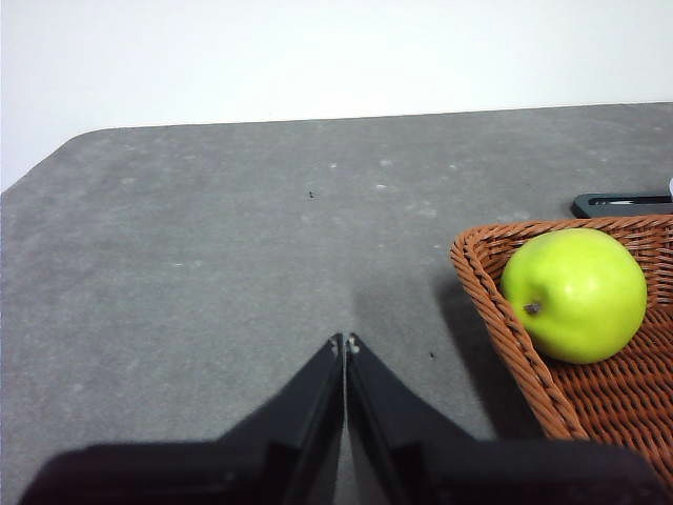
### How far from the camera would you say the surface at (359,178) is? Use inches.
22.0 inches

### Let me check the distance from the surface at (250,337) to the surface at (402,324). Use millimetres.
104 millimetres

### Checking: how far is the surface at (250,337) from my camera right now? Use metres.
0.323 metres

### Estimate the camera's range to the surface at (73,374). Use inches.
11.7 inches

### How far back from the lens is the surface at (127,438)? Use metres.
0.256 metres

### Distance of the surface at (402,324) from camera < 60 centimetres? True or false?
True

